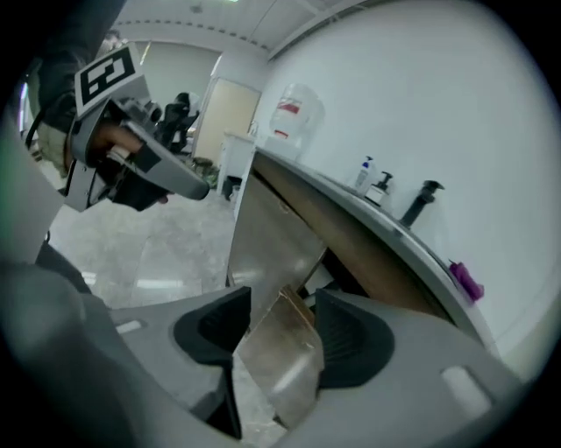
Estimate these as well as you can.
So how far away from us is the surface at x=343, y=112 in this picture? A rough figure will do.
Around 0.61 m.
So how far away from us is the surface at x=336, y=218 in this picture? A rough figure will do.
Around 0.16 m.
So how far away from us is the surface at x=286, y=239 in this picture? A rough figure will do.
Around 0.25 m.
So how far away from us is the surface at x=202, y=227 in this picture? A rough figure will do.
Around 1.02 m.
So how far away from us is the surface at x=284, y=173 in this picture? A rough figure will do.
Around 0.25 m.
So how far away from us is the surface at x=266, y=170 in this picture? A rough figure will do.
Around 0.32 m.
